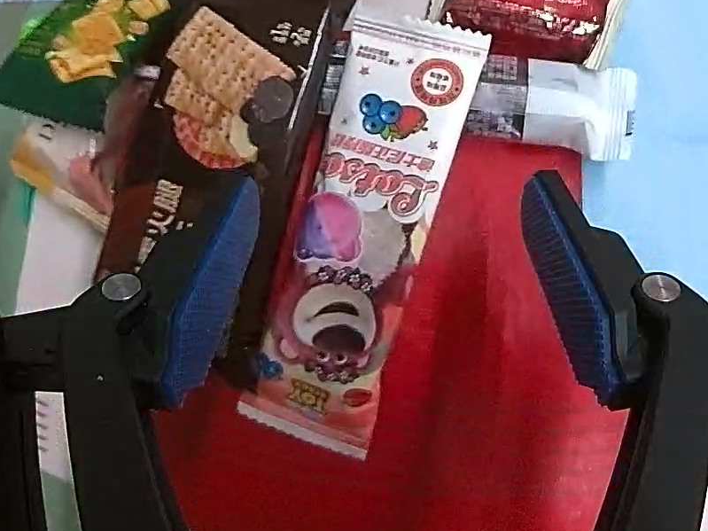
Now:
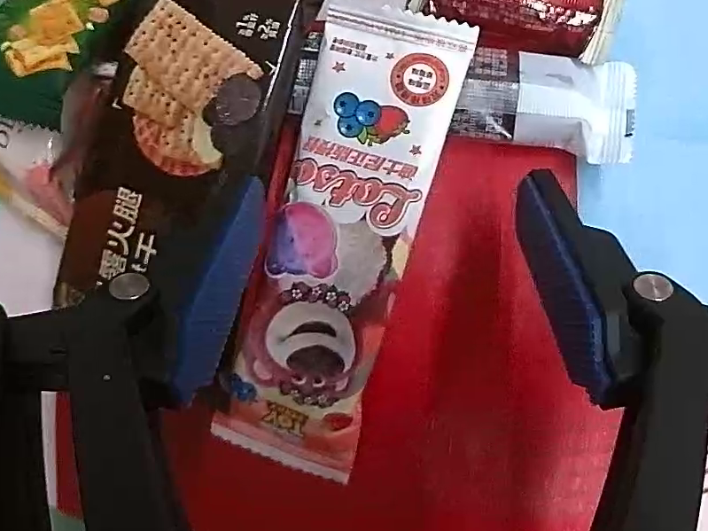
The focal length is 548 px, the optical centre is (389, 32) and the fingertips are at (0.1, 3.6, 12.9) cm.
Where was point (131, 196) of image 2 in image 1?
[171, 187]
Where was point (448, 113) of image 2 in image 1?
[463, 112]
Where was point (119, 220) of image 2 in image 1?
[158, 210]
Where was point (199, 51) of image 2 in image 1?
[237, 56]
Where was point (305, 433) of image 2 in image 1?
[326, 409]
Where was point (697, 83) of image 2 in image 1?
[696, 88]
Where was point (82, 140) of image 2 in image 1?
[124, 137]
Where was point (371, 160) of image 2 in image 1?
[393, 155]
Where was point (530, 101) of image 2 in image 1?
[538, 103]
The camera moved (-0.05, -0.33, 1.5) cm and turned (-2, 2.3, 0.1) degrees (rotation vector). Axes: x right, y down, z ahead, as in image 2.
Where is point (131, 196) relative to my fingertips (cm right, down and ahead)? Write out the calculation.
Same point in image 1: (171, 187)
Lens distortion: too large to triangulate
Depth by eye ≈ 12.7 cm
Right of the camera ≈ -6.7 cm
Down from the camera ≈ 4.3 cm
Offset = (right, down, depth) − fingertips = (-6.7, 4.3, 12.7) − (0.1, 3.6, 12.9) = (-6.8, 0.7, -0.2) cm
Between the fingers? no
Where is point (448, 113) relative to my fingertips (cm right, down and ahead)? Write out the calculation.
Same point in image 1: (463, 112)
Lens distortion: small
Without the rotation = (463, 112) rotated by (2, -2.3, -0.1) degrees = (441, 92)
Disparity in y = 92 − 113 = -21 px
Pixels from centre = 92 − 32 = 60 px
Depth = (focal length × move down − pixels from centre × move ahead) ÷ disparity = (548 × (-0.33) − 60 × 1.5) ÷ (-21) = (-180.84 − 90) ÷ (-21) = -270.84 ÷ (-21) = 12.9 cm
Right of the camera = (x − centre x) × depth ÷ focal length = (448 − 389) × 12.9 ÷ 548 = 1.4 cm
Down from the camera = (y − centre y) × depth ÷ focal length = (113 − 32) × 12.9 ÷ 548 = 1.9 cm
Offset = (right, down, depth) − fingertips = (1.4, 1.9, 12.9) − (0.1, 3.6, 12.9) = (1.3, -1.7, 0.0) cm
Between the fingers? maybe
